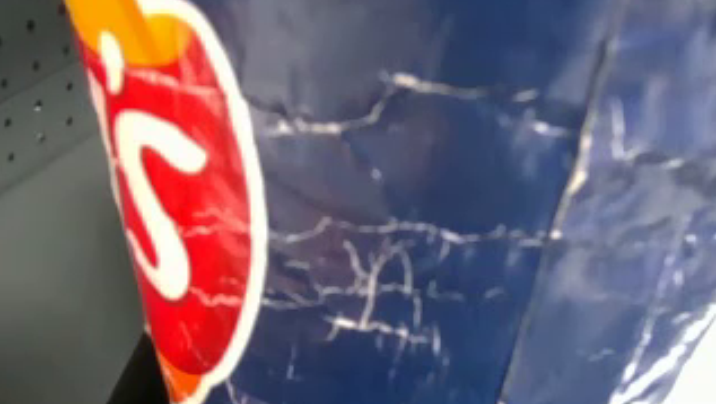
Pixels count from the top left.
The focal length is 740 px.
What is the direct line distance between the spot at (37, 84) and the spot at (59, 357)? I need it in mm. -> About 175 mm.
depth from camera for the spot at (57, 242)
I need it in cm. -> Roughly 40.0 cm.
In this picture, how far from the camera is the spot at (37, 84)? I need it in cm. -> Roughly 42.8 cm from the viewpoint.
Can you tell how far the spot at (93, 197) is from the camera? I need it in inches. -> Its depth is about 17.3 in.
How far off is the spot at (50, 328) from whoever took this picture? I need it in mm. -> 352 mm or so.
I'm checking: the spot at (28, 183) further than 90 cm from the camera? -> nope
